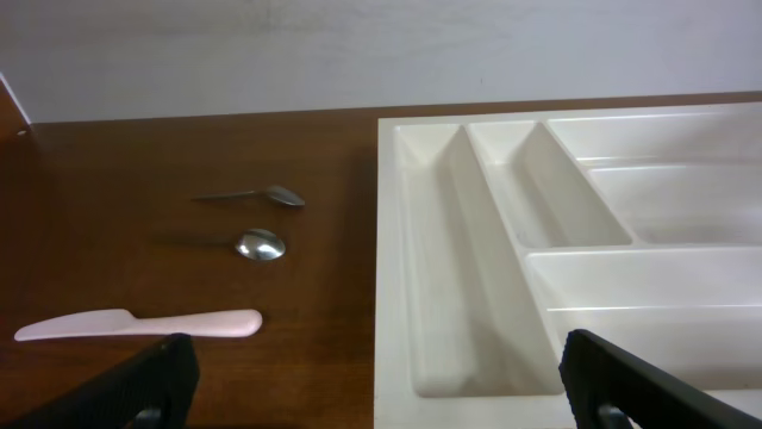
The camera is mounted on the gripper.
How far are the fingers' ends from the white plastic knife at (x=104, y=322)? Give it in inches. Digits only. 10.9
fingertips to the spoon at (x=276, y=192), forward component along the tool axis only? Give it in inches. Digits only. 11.6
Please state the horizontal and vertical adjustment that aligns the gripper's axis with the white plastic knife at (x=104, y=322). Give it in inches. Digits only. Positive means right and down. (-8.0, 4.7)
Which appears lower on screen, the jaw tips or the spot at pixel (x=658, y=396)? the spot at pixel (x=658, y=396)
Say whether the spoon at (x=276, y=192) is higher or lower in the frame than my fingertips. higher
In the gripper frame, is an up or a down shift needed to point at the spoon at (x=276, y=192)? down
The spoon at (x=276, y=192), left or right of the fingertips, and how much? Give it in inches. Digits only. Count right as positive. -4.2
